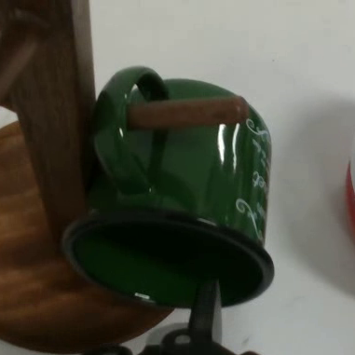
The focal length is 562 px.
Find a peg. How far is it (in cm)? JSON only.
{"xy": [187, 113], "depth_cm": 19.5}
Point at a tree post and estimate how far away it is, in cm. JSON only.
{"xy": [50, 102], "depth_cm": 18.6}
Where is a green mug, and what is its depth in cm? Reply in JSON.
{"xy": [212, 173], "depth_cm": 22.1}
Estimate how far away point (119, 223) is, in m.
0.21
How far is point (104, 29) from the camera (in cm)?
38.4
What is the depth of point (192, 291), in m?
0.27
